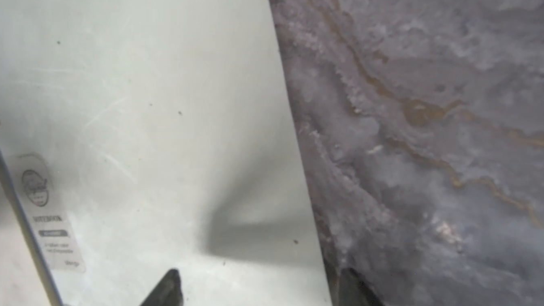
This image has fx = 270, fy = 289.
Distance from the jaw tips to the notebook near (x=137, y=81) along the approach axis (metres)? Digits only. 0.039
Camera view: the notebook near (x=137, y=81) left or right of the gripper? left
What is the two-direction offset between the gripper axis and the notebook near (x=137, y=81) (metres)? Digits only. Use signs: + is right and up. -0.049, 0.057
